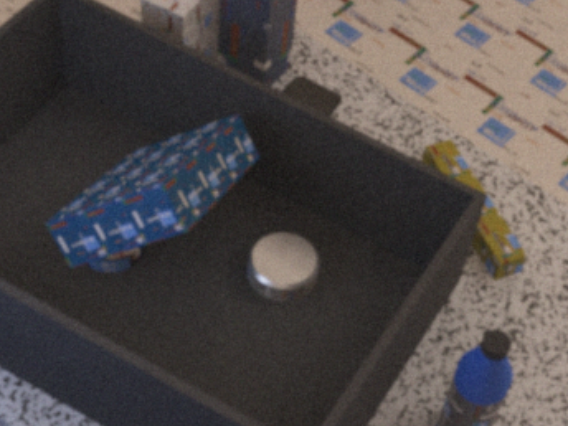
Query: What's the 3D distance the can at 283,266 to the box at 258,10?
Result: about 35 centimetres
Query: How far is the bottle at 476,395 from where the picture was taken?
Result: about 120 centimetres
Query: Where along the depth axis is the point at 154,149, counting from the camera?
Result: about 142 centimetres
Query: What is the Euclidean distance between the point at 154,149 and the bottle at 476,395?
Result: about 49 centimetres
Query: the depth at the box at 258,10?
Result: about 152 centimetres
Query: The can at 283,266: more than 200 centimetres from the lens or not?
Result: no
Query: Verify: the point at 192,167 has smaller depth from the camera than the point at 266,222.
Result: yes
Query: the point at 476,253 vs the point at 558,169, which is further away
Result: the point at 558,169
